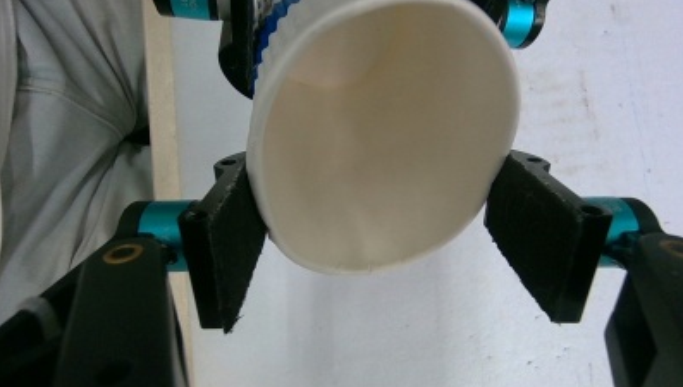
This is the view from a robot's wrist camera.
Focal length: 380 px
Input: Give me the depth of point <66, 74>.
Output: Approx. 26.5 centimetres
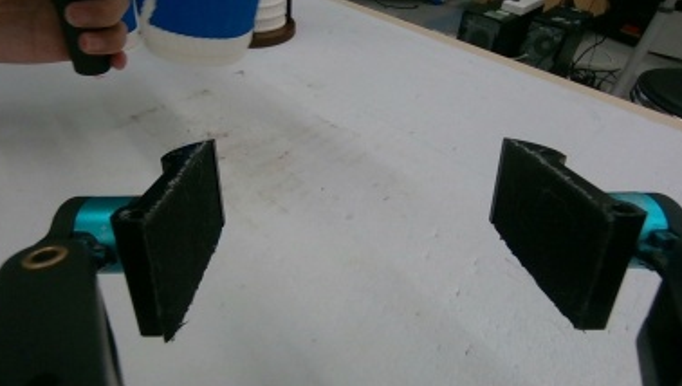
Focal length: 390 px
Input: Give me the depth of point <460, 332>.
Output: Approx. 20.1 centimetres
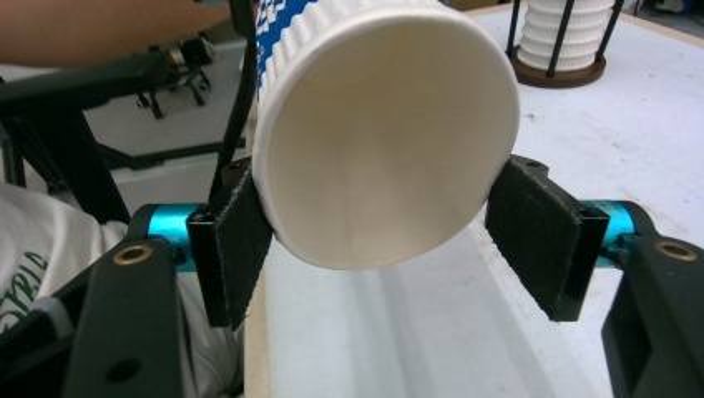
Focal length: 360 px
Input: Give me the depth of point <620, 189>.
Output: Approx. 25.8 centimetres
